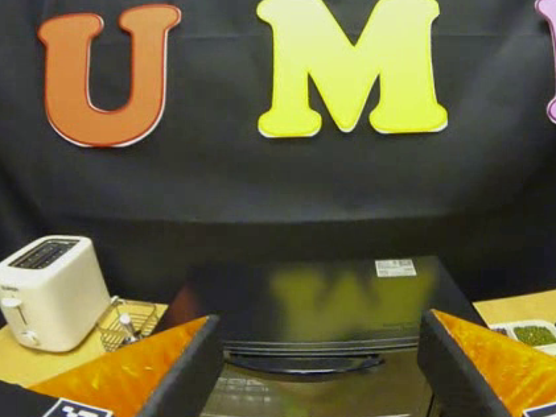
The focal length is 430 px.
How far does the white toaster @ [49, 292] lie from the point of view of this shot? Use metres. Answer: 0.520 metres.
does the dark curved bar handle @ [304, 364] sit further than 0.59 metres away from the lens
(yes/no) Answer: No.
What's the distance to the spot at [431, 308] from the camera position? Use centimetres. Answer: 38.1 centimetres.
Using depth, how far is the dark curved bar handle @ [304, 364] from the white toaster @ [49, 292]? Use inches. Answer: 15.3 inches.
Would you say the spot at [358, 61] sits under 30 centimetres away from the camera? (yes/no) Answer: No.
